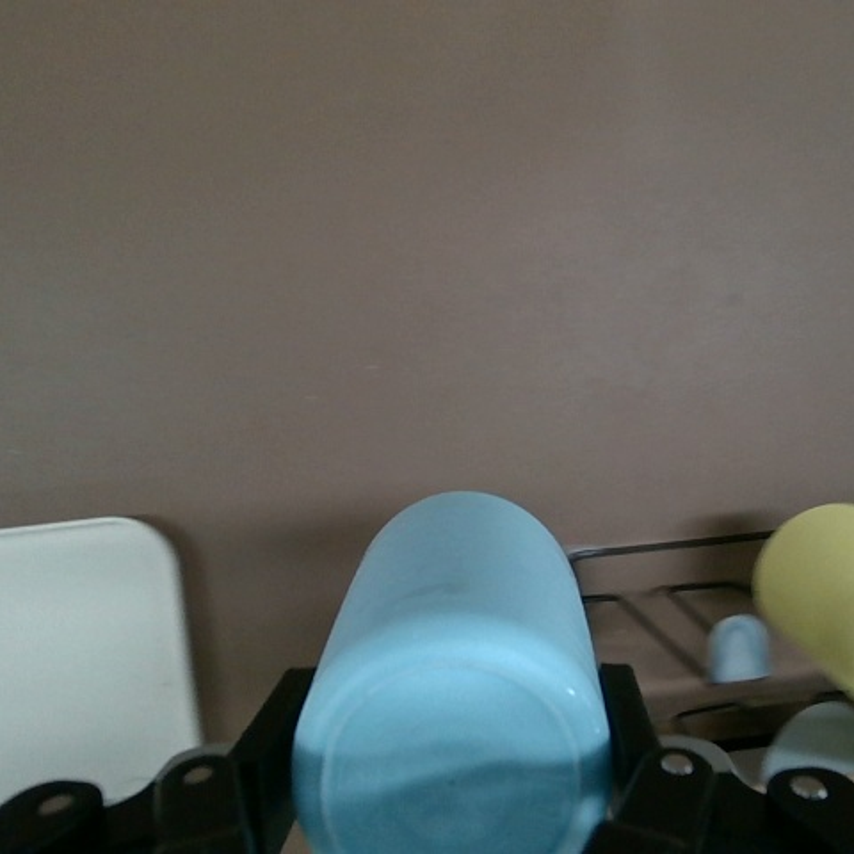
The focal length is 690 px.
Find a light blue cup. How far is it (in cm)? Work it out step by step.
Position in the image: (452, 730)
Edges: (317, 673), (595, 673)
Span in pixels = 595 - 317 = 278 px
Physical span ≈ 5.0 cm
Depth = focal length · physical span / span in pixels = 690 · 5.0 / 278 = 12.4 cm
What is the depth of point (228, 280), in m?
0.399
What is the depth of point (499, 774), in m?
0.120
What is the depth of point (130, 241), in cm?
39.5
